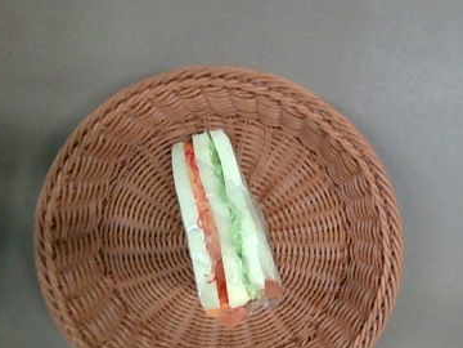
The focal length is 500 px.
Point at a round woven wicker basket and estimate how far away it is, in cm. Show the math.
Location: (111, 246)
Endpoints: (35, 243), (401, 243)
Size in the image = 401 - 35 = 366 px
Physical size ≈ 29.0 cm
Distance from the camera = focal length × physical size / size in the image = 500 × 29.0 / 366 = 39.6 cm
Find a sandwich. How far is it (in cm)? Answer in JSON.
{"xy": [232, 257], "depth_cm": 34.0}
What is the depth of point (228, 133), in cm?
42.0
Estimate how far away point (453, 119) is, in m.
0.437
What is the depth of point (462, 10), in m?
0.420
